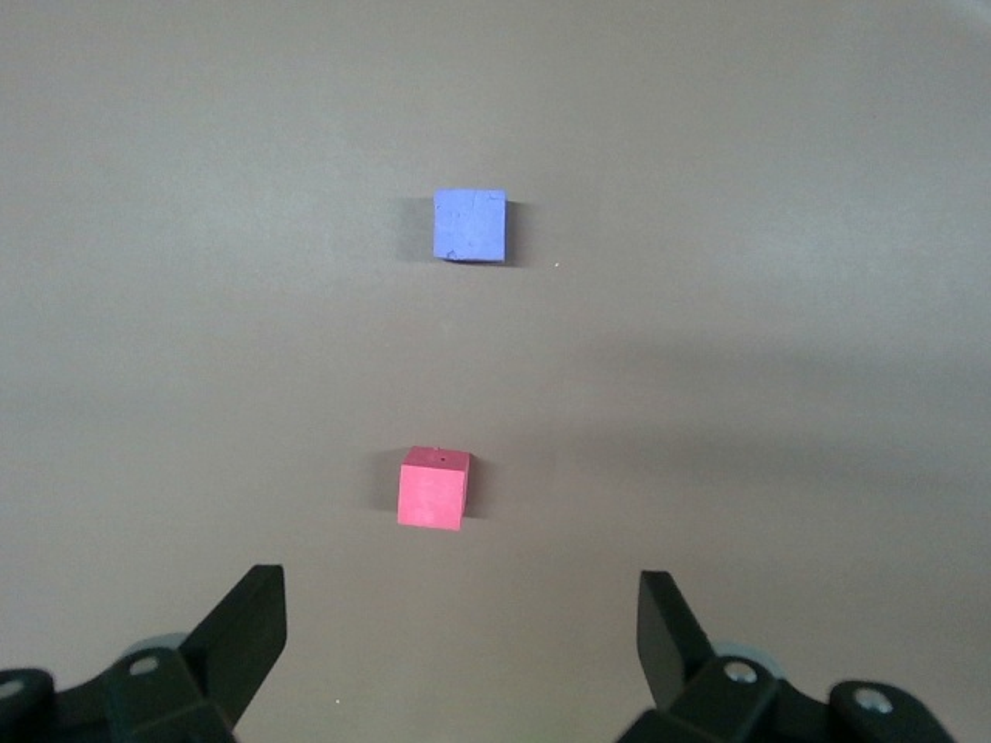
**I'm about to grab the block seen at (431, 472). How wide is it? Don't use digits.**
six centimetres

